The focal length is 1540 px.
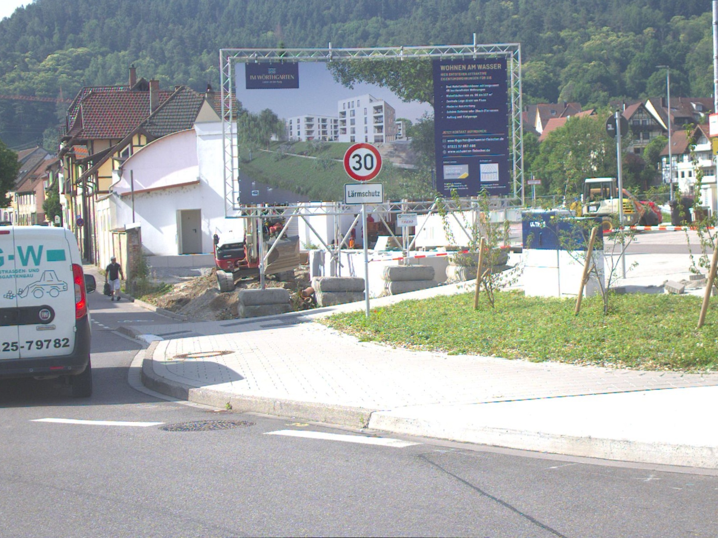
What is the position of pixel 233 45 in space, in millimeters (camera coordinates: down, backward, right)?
(-4727, -32681, -2680)

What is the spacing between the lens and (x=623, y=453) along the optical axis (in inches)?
396

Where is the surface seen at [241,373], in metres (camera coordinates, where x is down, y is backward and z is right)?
(1.10, -16.23, -1.25)

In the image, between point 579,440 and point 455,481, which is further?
point 579,440

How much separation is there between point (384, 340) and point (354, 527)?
1008cm

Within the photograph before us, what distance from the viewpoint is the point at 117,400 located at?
51.1ft

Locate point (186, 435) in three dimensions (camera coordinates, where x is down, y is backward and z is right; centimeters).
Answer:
(131, -1221, -137)

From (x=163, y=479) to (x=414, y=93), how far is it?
24328 millimetres

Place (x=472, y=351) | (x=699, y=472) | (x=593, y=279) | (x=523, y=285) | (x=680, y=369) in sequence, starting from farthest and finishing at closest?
(x=523, y=285)
(x=593, y=279)
(x=472, y=351)
(x=680, y=369)
(x=699, y=472)

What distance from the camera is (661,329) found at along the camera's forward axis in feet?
53.6

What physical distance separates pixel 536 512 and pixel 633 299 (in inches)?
482

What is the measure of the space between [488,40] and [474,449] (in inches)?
933

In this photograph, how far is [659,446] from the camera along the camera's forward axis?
9875 millimetres

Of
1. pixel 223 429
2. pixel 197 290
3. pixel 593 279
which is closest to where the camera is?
pixel 223 429

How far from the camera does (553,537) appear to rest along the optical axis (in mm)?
7816

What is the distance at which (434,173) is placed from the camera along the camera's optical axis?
33559 millimetres

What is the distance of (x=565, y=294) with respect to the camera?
22728 millimetres

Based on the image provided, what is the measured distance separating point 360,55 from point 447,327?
49.8ft

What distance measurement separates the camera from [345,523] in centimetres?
824

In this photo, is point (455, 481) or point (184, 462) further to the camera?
point (184, 462)

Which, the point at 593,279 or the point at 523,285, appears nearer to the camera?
the point at 593,279

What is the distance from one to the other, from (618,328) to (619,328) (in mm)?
13

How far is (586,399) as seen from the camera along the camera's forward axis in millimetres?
12396
